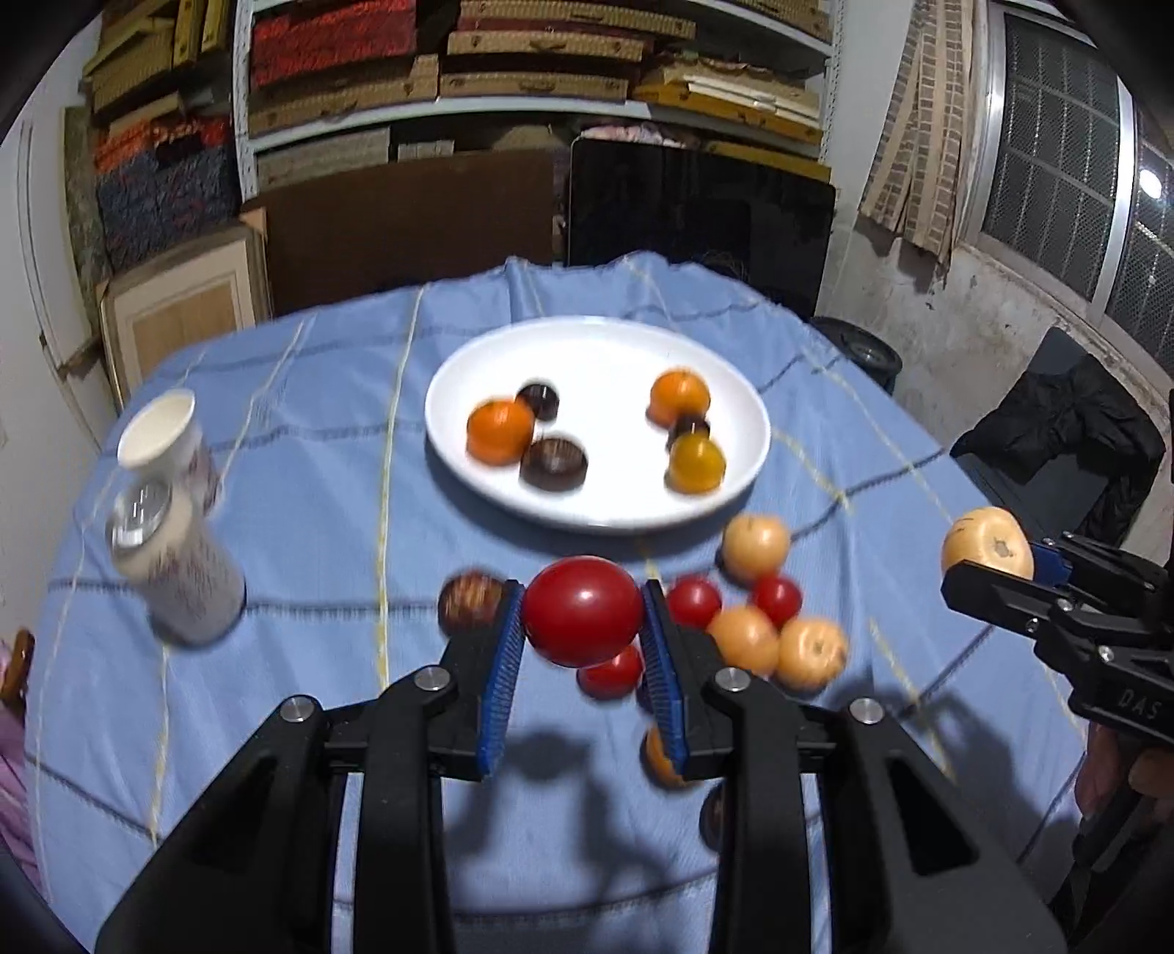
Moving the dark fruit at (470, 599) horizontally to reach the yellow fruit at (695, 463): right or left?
right
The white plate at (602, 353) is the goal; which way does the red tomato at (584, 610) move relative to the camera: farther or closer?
farther
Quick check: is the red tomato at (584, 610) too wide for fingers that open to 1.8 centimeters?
yes
